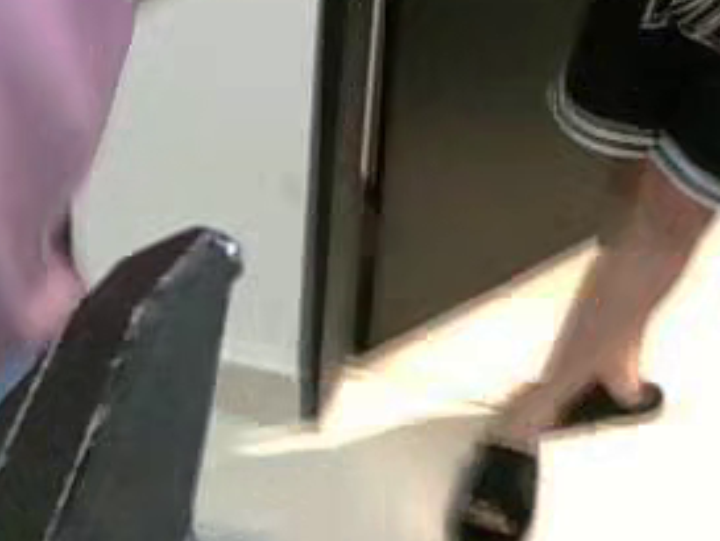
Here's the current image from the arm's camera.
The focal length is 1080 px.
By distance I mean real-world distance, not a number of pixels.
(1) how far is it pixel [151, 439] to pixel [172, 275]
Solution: 0.6 in
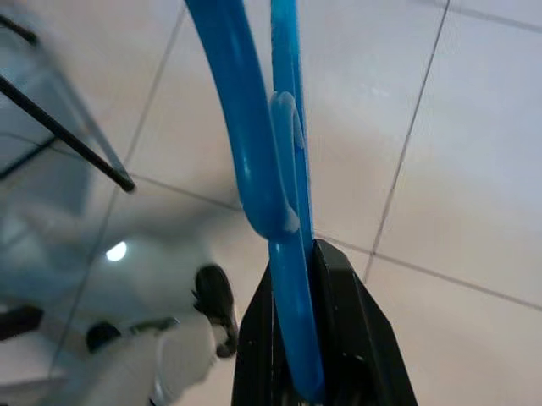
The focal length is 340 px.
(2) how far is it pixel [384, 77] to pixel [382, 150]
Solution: 6.4 in
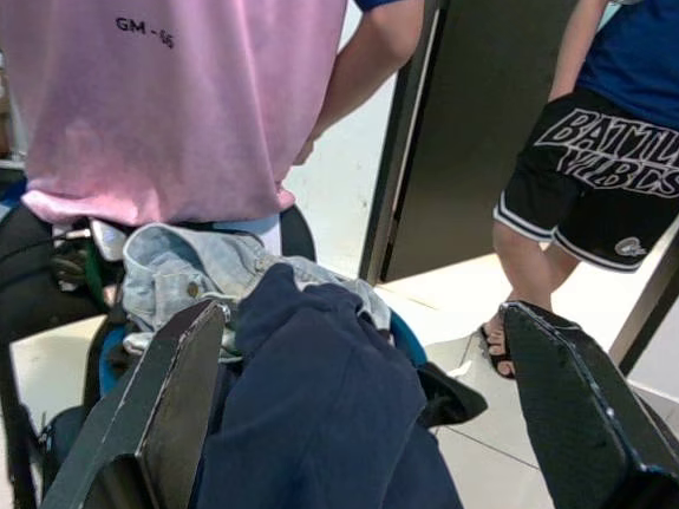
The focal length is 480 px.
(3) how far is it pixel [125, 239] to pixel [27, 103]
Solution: 6.6 in
